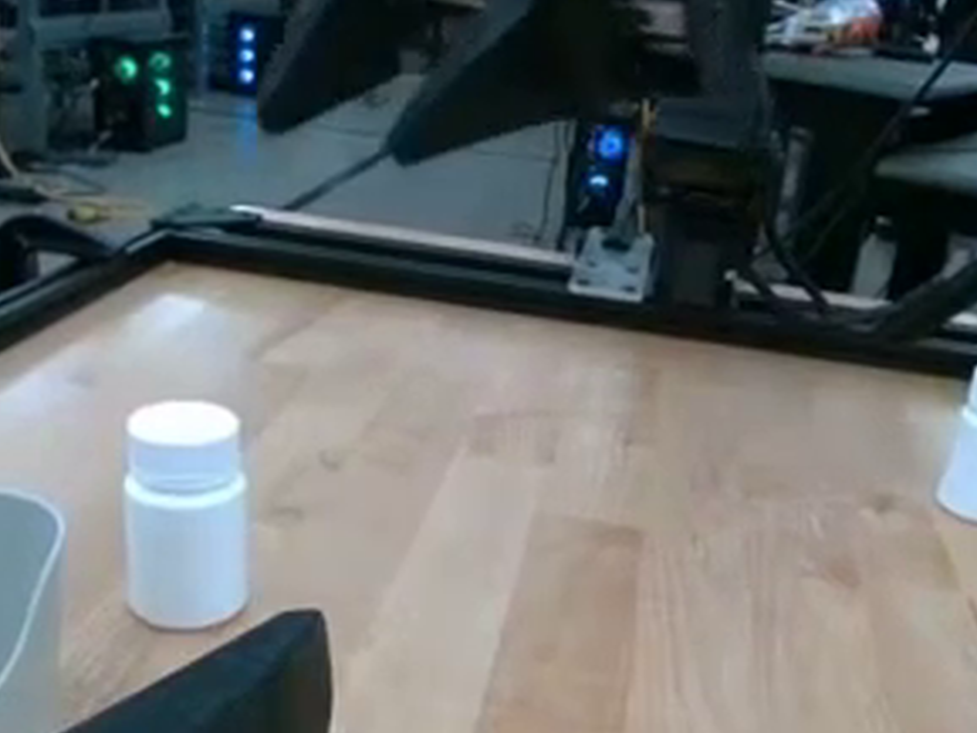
<question>To hold on to the white cap @ <187, 434> for as long as possible while panning, which way should the camera go, right or left?</question>
<answer>left</answer>
<question>Suppose the image is cut in two down the middle and only the right piece is saved. Is the bottle @ <187, 508> in the saved piece?</question>
<answer>no</answer>
